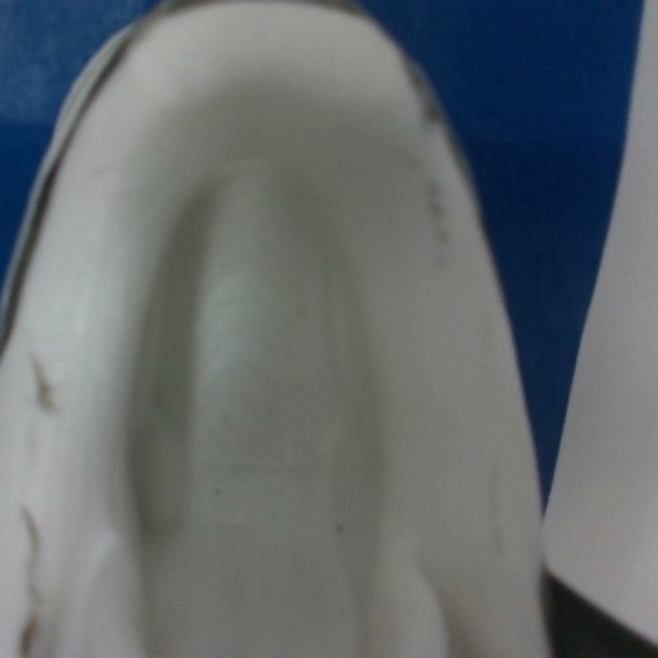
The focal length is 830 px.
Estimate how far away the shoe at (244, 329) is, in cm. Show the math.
True span ≈ 7.4 cm
Opposite edges: (0, 329), (509, 329)
Span in the image = 509 - 0 = 509 px
Depth = focal length * true span / span in the image = 830 * 7.4 / 509 = 12.1 cm
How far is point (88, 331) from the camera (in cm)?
11.6
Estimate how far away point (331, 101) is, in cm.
11.0
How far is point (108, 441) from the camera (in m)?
0.117
